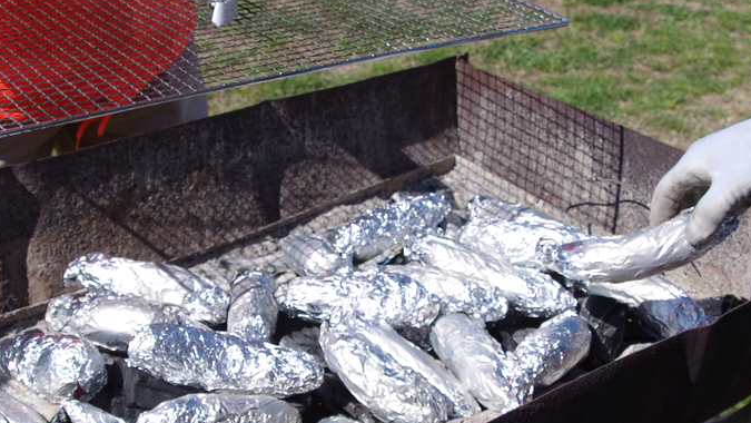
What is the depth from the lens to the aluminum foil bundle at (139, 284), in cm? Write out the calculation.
Edge pixels: (72, 261), (229, 306)
Real size across the line of sight: about 34.5 cm
Size in the image = sqrt((229 - 72)^2 + (306 - 261)^2) = 163 px
Focal length: about 1090 px
Distance from the camera = focal length * real size / size in the image = 1090 * 34.5 / 163 = 230.7 cm
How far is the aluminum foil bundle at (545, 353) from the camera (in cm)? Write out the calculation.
Edge pixels: (524, 374), (586, 320)
Real size across the line of sight: about 15.8 cm
Size in the image = sqrt((586 - 524)^2 + (374 - 320)^2) = 82 px
Distance from the camera = focal length * real size / size in the image = 1090 * 15.8 / 82 = 210.0 cm
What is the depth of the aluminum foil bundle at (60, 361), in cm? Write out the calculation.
Edge pixels: (3, 365), (105, 365)
Real size across the line of sight: about 19.1 cm
Size in the image = 105 - 3 = 102 px
Distance from the camera = focal length * real size / size in the image = 1090 * 19.1 / 102 = 204.1 cm
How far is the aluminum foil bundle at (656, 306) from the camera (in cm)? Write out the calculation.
Edge pixels: (585, 284), (711, 320)
Real size across the line of sight: about 27.2 cm
Size in the image = sqrt((711 - 585)^2 + (320 - 284)^2) = 131 px
Distance from the camera = focal length * real size / size in the image = 1090 * 27.2 / 131 = 226.3 cm
